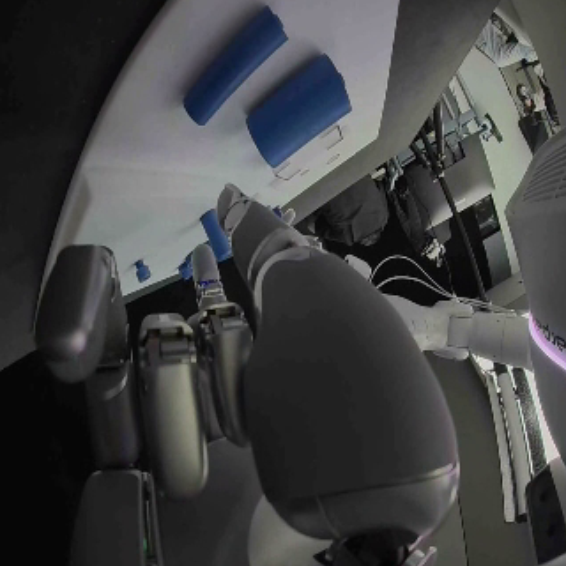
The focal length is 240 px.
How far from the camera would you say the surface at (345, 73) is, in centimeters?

Approx. 14.8 centimeters.

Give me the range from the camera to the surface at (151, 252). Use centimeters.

Approx. 18.9 centimeters.

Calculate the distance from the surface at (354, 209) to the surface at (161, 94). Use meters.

Approx. 1.482 meters.

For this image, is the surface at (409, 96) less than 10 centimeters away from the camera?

No.

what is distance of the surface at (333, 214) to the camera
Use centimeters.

Approx. 148.7 centimeters.

